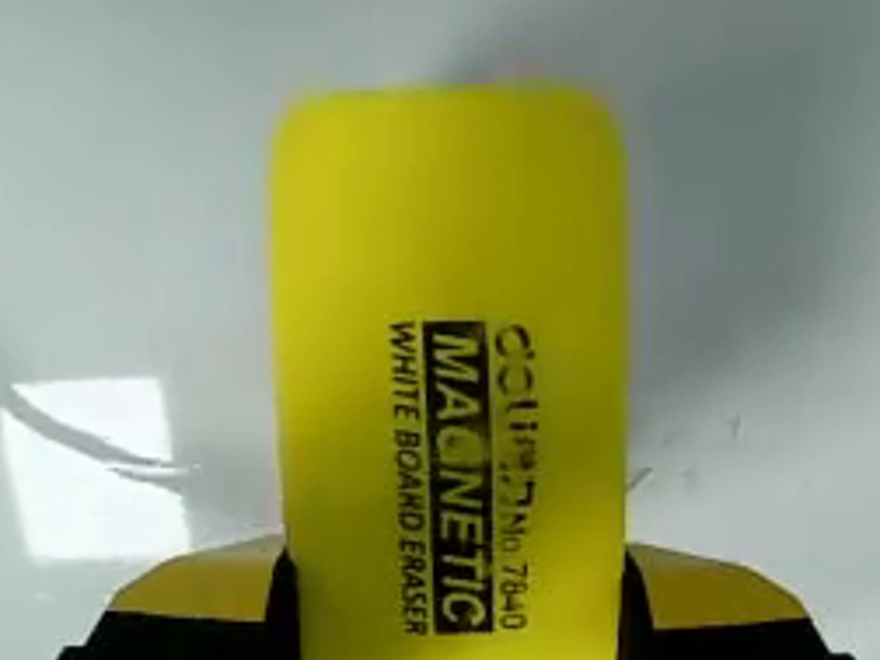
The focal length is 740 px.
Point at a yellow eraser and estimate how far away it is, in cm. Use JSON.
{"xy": [445, 218], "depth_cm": 9.0}
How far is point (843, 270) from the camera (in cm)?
19.4
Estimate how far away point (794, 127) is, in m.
0.193
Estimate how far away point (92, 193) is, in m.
0.173
